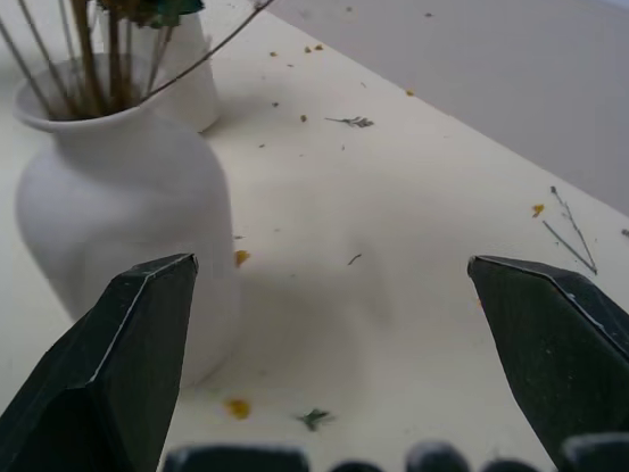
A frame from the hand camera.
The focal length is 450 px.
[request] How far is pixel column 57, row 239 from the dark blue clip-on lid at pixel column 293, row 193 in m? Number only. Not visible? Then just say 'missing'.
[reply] missing
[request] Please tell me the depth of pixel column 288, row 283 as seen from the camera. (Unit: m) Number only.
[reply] 0.271
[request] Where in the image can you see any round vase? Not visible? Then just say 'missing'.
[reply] column 122, row 207
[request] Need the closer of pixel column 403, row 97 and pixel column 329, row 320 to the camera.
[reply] pixel column 329, row 320
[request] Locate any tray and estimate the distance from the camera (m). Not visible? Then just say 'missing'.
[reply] missing
